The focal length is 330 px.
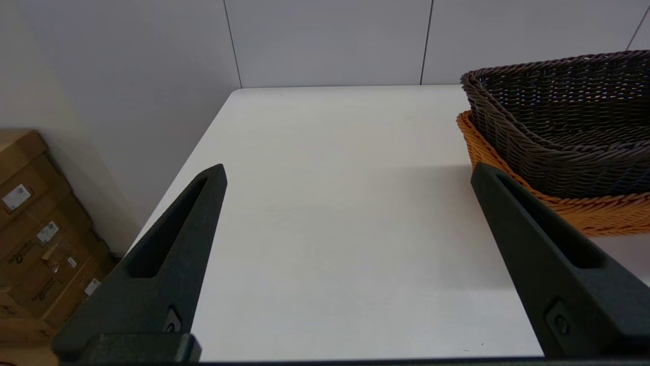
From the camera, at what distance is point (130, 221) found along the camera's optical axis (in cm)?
100.9

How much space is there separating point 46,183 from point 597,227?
45.76 inches

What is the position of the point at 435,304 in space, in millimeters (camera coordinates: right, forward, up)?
(103, 317, -114)

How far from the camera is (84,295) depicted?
39.19 inches

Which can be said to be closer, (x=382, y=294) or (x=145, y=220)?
(x=382, y=294)

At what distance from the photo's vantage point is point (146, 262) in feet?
0.262

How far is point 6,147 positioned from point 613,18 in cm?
133.4

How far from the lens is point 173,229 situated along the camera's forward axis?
0.090m

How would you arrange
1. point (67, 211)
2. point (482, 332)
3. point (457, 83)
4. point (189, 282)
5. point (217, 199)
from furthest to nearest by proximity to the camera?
1. point (67, 211)
2. point (457, 83)
3. point (482, 332)
4. point (217, 199)
5. point (189, 282)

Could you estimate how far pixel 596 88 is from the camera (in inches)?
16.81

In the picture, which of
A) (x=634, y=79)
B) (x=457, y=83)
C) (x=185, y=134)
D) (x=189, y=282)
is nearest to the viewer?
(x=189, y=282)

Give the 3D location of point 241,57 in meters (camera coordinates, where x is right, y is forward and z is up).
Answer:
(-0.185, 0.683, 0.271)

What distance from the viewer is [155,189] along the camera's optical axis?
0.919 meters

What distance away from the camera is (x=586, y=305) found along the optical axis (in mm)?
68

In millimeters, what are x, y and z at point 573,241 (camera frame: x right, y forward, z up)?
(62, 82, -14)

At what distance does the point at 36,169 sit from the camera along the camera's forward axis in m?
0.835

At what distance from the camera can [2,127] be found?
80.3 centimetres

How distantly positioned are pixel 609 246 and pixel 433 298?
0.720 ft

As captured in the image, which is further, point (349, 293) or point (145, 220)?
point (145, 220)

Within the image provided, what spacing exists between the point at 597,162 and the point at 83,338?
34.3cm

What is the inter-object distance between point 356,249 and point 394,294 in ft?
0.222

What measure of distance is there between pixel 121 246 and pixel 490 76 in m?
1.172

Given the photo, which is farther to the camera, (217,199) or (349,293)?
(349,293)
